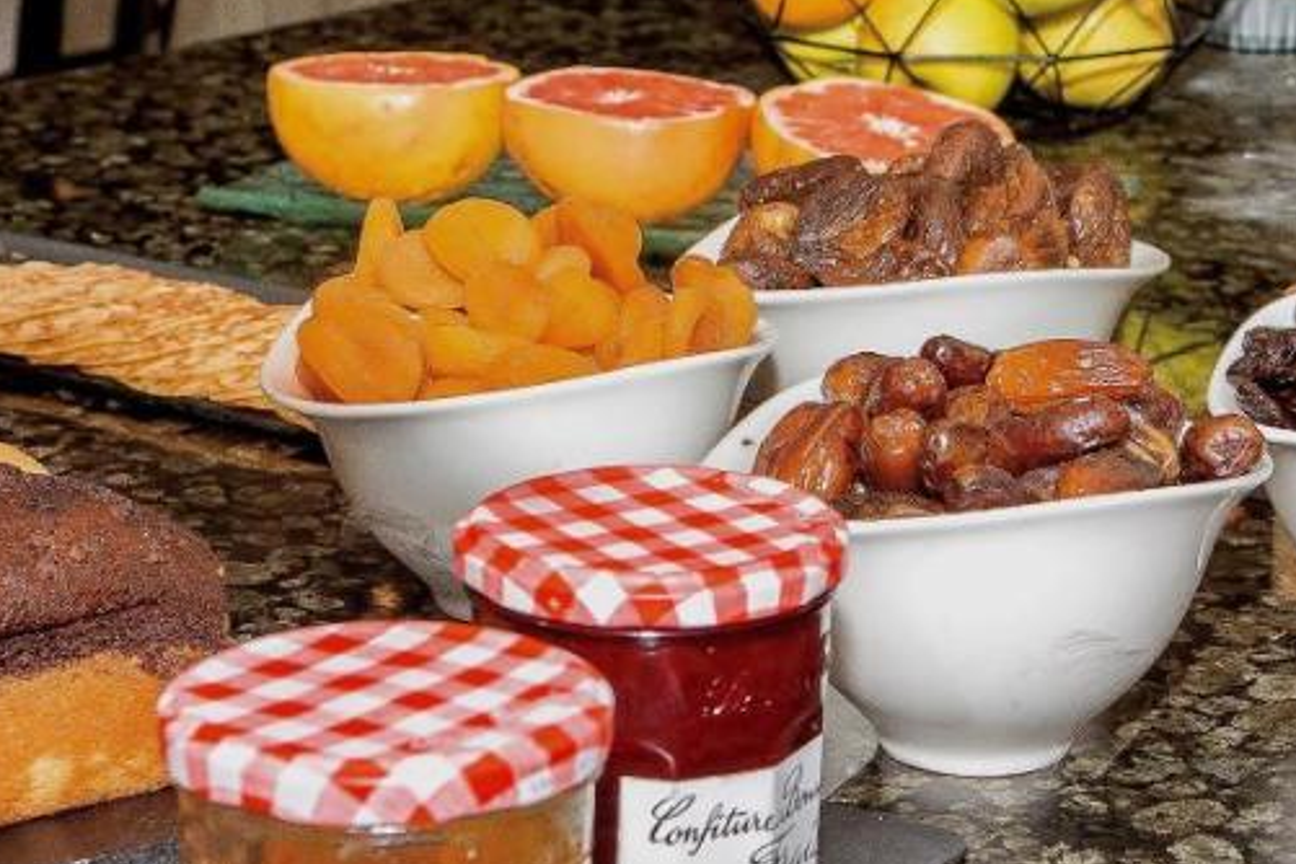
the white ceramic bowl seen at (1010, 611) depth from viewpoint (cm) = 118.8
the bowl of dried dates seen at (1007, 534) width across (cm) = 12.3
the bowl of dried dates seen at (1007, 534) depth from viewpoint (cm) = 117.6
